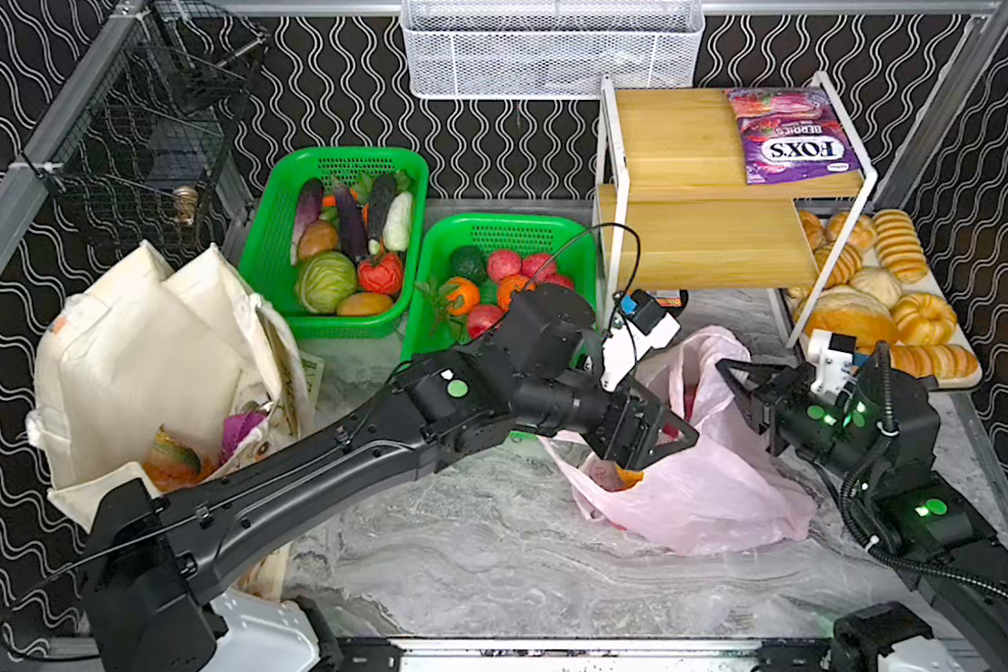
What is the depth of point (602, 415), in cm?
60.8
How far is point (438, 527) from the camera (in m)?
0.874
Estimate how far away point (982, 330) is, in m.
1.000
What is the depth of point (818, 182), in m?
0.792
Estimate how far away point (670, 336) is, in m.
0.623
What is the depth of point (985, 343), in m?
0.997
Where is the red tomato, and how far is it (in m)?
(381, 273), 1.048 m
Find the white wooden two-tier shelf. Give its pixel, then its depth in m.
(699, 188), 0.787 m
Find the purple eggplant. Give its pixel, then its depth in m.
(351, 227), 1.137 m
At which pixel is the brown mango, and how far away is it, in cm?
(353, 304), 100.9 cm
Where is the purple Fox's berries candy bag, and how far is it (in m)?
(788, 134), 0.802 m
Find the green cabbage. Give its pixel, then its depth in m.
(324, 278), 1.008 m
